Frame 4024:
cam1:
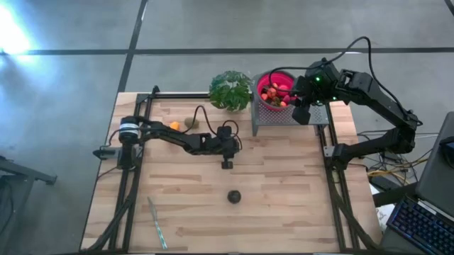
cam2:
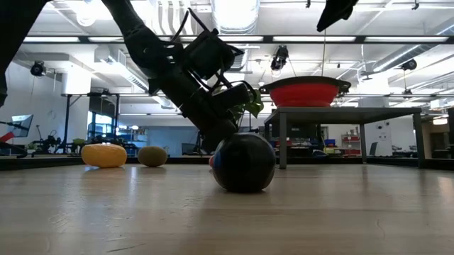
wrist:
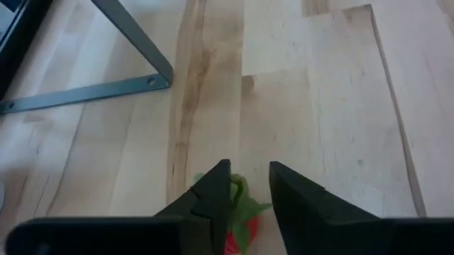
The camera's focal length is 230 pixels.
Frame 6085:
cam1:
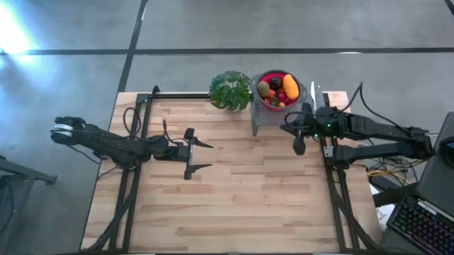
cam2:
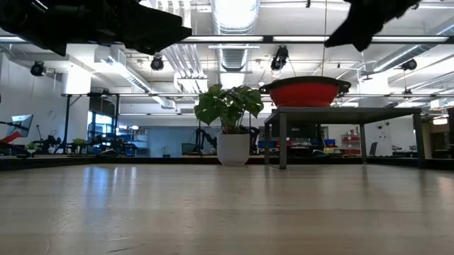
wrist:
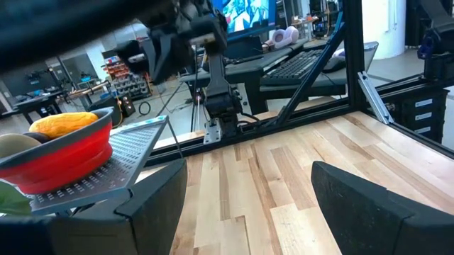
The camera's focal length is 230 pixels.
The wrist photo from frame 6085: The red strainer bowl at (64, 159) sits 0.319 m from the gripper's fingertips.
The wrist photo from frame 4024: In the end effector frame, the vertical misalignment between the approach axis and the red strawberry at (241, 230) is 0.031 m down.
